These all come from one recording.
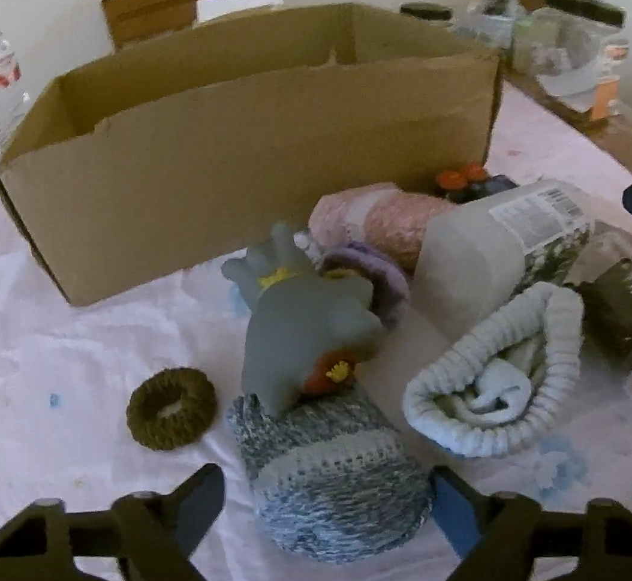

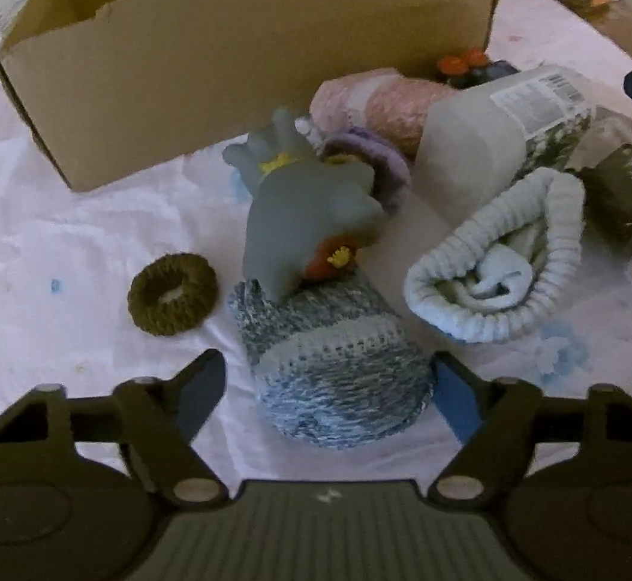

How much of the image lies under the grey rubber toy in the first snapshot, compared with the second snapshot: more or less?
less
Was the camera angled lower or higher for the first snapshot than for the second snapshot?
higher
